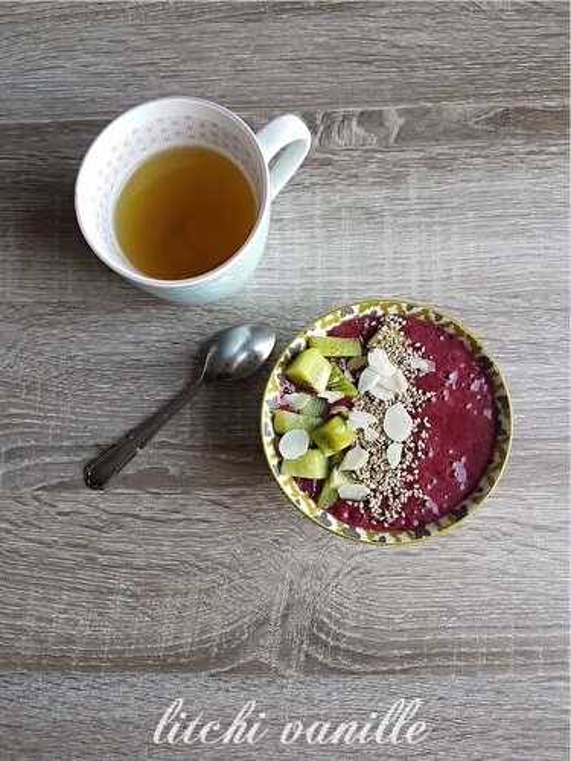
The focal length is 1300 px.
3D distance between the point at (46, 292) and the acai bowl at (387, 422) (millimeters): 198
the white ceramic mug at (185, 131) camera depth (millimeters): 655
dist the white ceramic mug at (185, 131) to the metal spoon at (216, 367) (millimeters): 123
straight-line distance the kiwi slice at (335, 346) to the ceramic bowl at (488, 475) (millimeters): 102
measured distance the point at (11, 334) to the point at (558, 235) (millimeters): 301
